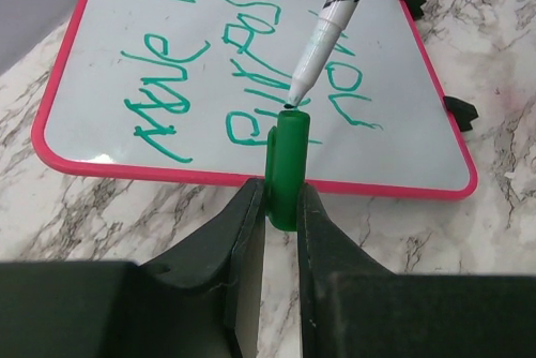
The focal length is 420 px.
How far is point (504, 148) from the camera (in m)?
0.33
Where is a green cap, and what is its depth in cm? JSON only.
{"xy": [288, 160], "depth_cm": 14.0}
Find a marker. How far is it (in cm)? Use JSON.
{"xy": [325, 31], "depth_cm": 13.4}
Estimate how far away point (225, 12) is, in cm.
32.5
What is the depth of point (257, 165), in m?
0.24
